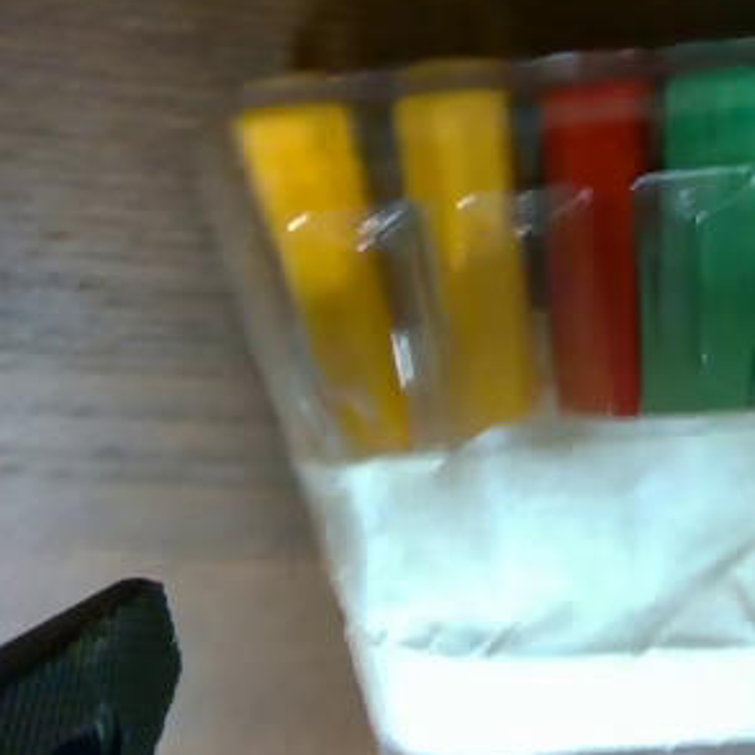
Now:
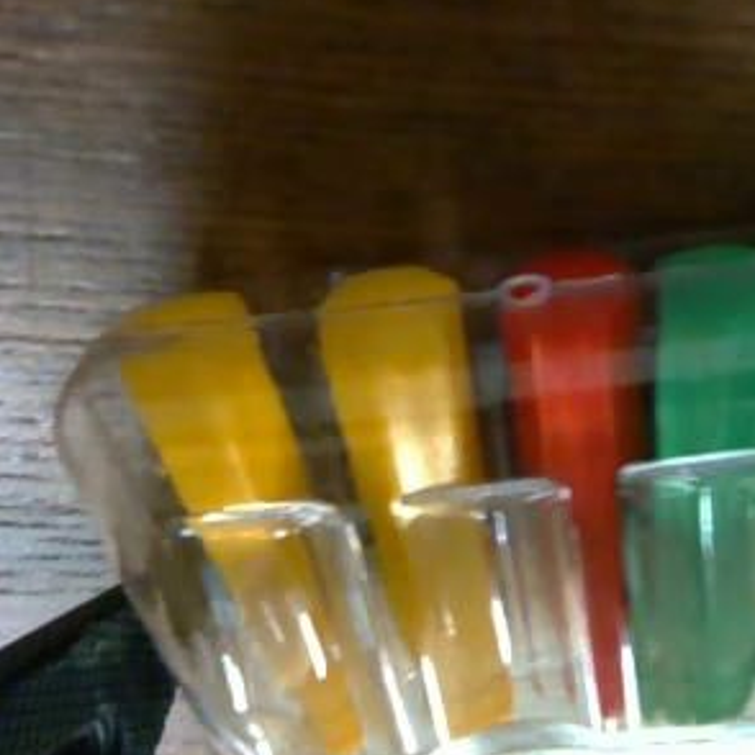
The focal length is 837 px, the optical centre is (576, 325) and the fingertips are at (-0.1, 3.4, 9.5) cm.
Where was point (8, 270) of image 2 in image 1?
[141, 63]
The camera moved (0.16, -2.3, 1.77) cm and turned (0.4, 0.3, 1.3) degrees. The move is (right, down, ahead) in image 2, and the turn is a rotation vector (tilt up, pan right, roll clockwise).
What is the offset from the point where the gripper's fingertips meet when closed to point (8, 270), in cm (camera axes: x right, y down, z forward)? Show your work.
Match in image 1: (141, 63)
Lens distortion: small
With the camera's turn undone = (141, 63) rotated by (-0.4, -0.3, -1.3) degrees = (131, 79)
Shift in y = 79 - 270 = -191 px
Pixels from centre = 79 - 325 = -246 px
Depth = (focal length · move down - pixels from centre · move ahead) / shift = (837 · (-2.3) - (-246) · 1.77) / (-191) = (-1925.1 - (-435.42)) / (-191) = -1489.68 / (-191) = 7.8 cm
Right of the camera = (x - centre x) · depth / focal length = (8 - 576) · 7.8 / 837 = -5.3 cm
Down from the camera = (y - centre y) · depth / focal length = (270 - 325) · 7.8 / 837 = -0.5 cm
Offset = (right, down, depth) - fingertips = (-5.3, -0.5, 7.8) - (-0.1, 3.4, 9.5) = (-5.2, -3.9, -1.7) cm
Is that point where the fingertips would close? no
